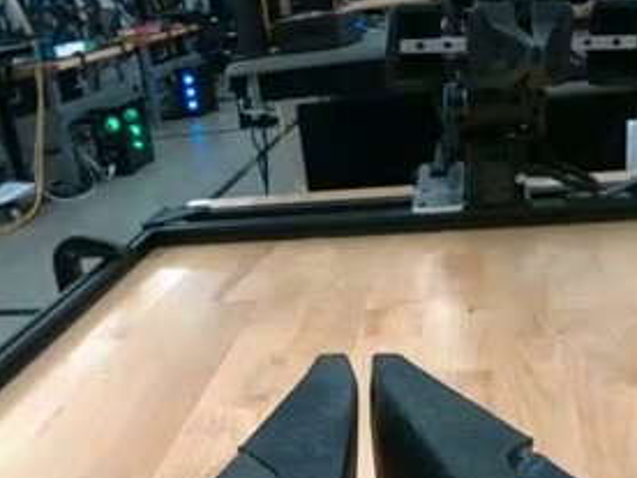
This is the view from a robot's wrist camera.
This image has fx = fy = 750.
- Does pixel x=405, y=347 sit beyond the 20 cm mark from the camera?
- Yep.
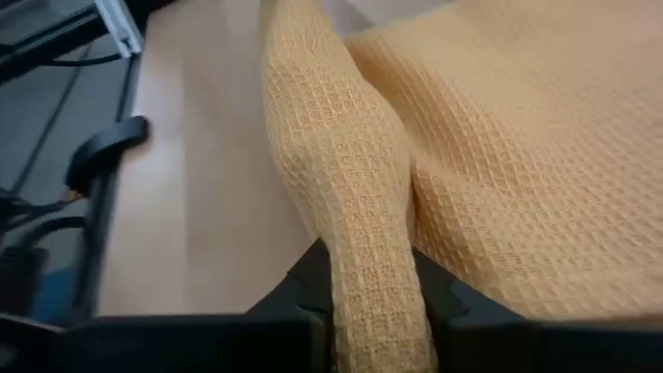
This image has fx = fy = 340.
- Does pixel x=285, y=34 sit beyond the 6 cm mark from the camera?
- Yep.
